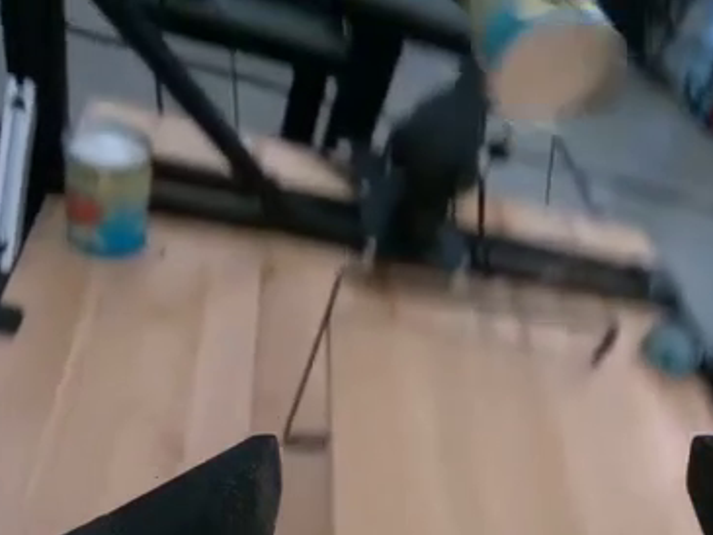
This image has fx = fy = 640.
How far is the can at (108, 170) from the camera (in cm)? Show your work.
True span: about 11.1 cm
Edges: (108, 123), (108, 256)
Apparent span = 256 - 123 = 133 px
Distance from the camera = focal length * true span / apparent span = 640 * 11.1 / 133 = 53.4 cm
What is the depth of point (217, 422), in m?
0.487
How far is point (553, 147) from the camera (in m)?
3.283
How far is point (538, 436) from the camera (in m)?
0.391
